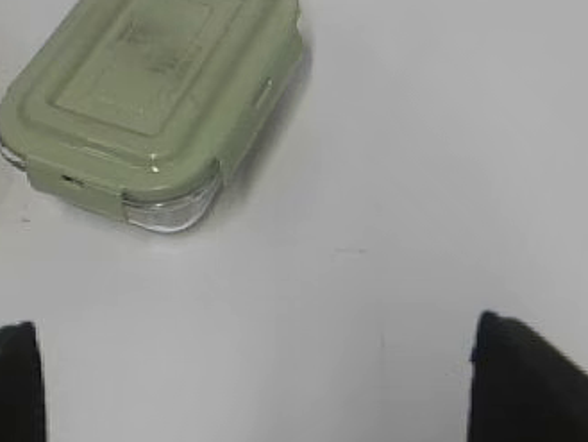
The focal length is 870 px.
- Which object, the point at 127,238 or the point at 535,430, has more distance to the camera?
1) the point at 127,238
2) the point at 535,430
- 1
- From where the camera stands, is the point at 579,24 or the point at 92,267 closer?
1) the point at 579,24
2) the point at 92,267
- 2
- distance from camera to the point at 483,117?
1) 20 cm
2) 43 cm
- 2
